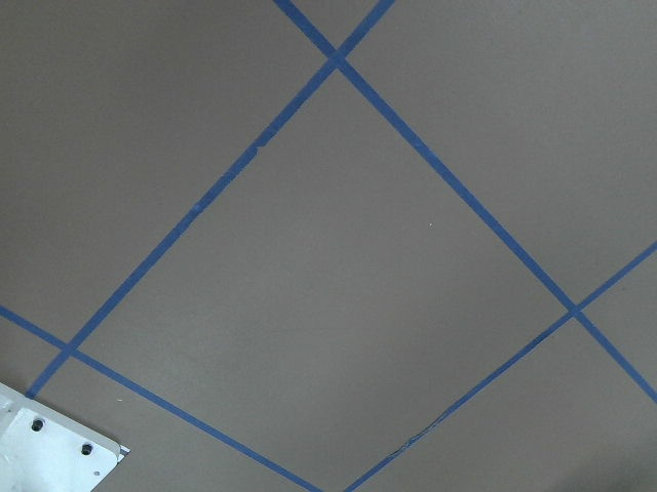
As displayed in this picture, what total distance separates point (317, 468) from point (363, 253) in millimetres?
307

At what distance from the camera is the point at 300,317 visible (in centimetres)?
51.2

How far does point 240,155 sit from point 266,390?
27.4 centimetres

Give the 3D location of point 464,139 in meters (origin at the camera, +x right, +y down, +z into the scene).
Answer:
(0.128, -0.102, 0.450)

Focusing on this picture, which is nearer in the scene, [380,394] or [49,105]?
[49,105]

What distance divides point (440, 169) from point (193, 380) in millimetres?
350

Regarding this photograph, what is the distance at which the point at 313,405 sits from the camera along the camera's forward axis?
566 millimetres

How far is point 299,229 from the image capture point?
18.50 inches

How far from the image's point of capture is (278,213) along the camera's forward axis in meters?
0.461

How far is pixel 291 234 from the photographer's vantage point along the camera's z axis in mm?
471

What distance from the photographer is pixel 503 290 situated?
0.527 metres

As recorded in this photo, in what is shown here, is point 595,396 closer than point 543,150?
No

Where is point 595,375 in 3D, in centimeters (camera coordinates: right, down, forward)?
(33.6, 16.1, 59.8)

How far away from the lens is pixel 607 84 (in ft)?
1.455

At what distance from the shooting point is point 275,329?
516 millimetres

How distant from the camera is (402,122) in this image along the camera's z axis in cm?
43.7

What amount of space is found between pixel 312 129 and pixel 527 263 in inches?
10.81

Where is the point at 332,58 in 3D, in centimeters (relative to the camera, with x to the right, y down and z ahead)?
(0.3, -16.2, 40.8)

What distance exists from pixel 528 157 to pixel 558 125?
0.040 meters

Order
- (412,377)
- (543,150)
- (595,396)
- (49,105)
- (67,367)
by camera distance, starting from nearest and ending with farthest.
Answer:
(49,105) → (543,150) → (67,367) → (412,377) → (595,396)

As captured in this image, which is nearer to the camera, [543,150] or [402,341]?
[543,150]

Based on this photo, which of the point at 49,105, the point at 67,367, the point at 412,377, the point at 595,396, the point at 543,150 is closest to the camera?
the point at 49,105

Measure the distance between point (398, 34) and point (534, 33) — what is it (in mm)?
122
